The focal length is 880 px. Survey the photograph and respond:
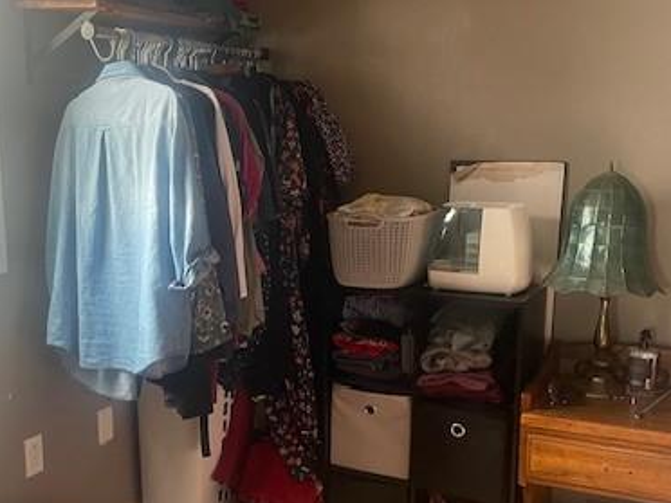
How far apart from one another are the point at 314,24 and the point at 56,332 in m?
1.44

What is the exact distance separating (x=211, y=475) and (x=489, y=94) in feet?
5.03

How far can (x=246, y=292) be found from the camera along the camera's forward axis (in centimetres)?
245

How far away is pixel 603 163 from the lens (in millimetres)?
2759

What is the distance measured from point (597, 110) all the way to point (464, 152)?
0.42m

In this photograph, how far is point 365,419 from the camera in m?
2.71

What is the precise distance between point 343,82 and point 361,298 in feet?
2.56

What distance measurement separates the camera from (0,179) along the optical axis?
233 cm

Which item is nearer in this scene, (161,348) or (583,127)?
(161,348)

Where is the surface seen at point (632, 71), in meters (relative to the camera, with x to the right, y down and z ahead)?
(0.86, -0.52, 2.71)

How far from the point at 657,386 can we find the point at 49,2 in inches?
79.0

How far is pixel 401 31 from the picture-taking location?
298 cm

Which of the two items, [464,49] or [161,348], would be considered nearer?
[161,348]

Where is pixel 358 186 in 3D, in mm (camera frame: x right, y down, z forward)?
(76, -225, 3112)

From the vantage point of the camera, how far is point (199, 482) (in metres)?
2.84

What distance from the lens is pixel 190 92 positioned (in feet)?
7.67

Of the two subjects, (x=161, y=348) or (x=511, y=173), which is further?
(x=511, y=173)

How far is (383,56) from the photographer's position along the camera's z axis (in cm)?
302

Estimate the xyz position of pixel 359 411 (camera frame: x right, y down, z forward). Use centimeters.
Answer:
(8, 50, 272)

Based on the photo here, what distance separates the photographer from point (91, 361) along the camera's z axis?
7.56 ft

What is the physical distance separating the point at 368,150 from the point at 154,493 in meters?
1.39
